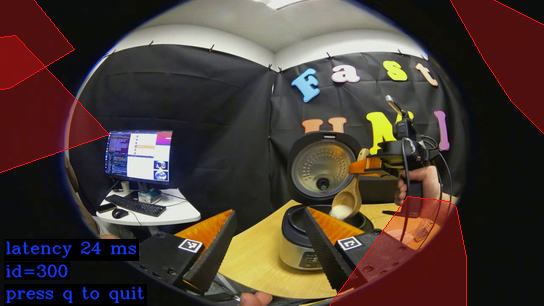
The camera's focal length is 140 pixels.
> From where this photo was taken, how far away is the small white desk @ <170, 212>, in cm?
38cm
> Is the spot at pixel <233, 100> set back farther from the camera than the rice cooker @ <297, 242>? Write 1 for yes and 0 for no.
1
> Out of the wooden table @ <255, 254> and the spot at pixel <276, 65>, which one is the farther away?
the spot at pixel <276, 65>
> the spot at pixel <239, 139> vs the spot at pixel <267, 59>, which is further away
the spot at pixel <267, 59>
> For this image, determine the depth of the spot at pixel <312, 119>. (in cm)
94cm
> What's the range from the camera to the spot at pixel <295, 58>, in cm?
139cm
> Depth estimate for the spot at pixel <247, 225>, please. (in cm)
94cm
